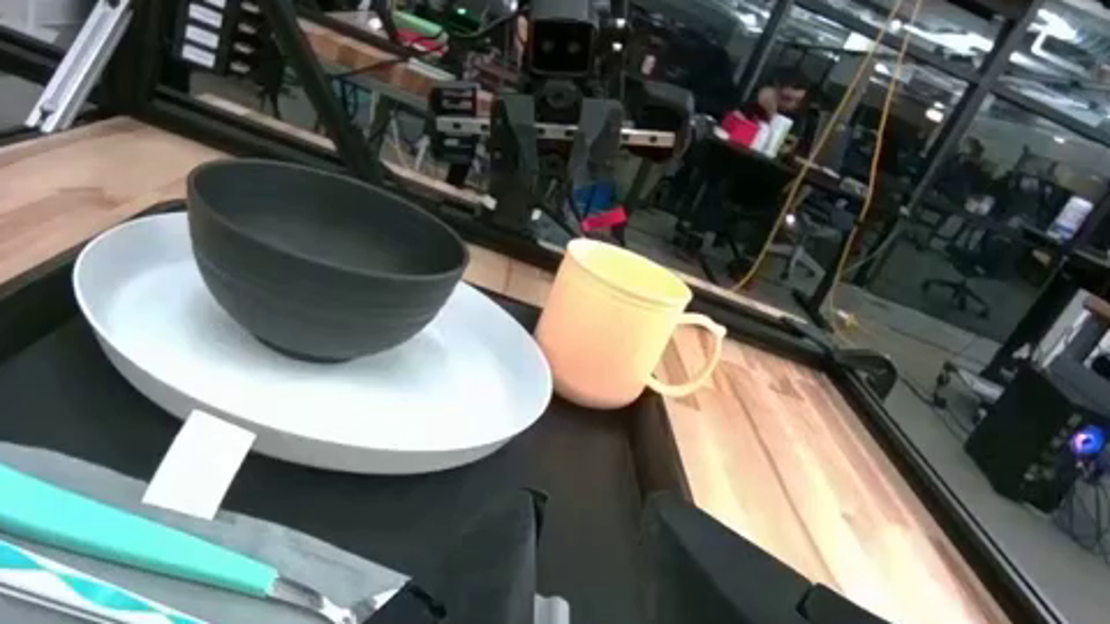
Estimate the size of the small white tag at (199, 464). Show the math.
Actual size: about 3.9 cm
Opposite edges: (175, 512), (223, 420)
Apparent size = sqrt((223 - 175)^2 + (512 - 420)^2) = 104 px
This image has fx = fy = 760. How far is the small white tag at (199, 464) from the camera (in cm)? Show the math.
Distance from the camera = focal length * actual size / apparent size = 760 * 3.9 / 104 = 28.5 cm
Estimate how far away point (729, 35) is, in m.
3.939
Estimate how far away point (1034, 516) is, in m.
3.355
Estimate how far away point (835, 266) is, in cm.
435.8
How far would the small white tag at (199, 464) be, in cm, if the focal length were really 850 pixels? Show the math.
Distance from the camera = focal length * actual size / apparent size = 850 * 3.9 / 104 = 31.9 cm
